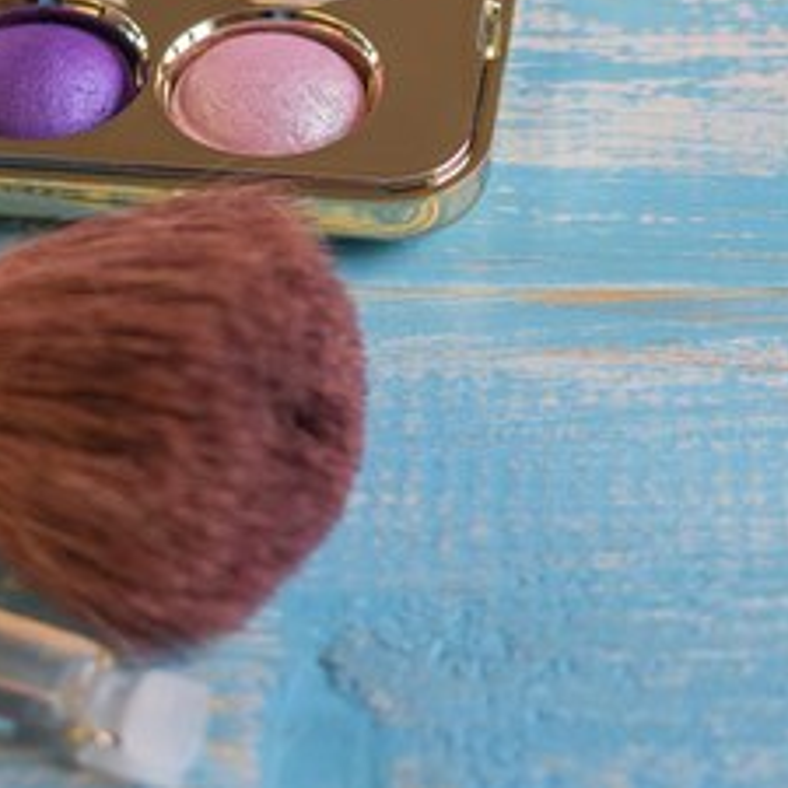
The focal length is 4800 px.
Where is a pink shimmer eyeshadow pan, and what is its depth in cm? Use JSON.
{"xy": [267, 92], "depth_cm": 42.4}
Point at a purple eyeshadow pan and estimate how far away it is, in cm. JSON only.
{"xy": [36, 78], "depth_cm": 42.5}
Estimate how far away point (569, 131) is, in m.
0.441
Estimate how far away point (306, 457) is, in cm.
38.1
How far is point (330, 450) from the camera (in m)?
0.384
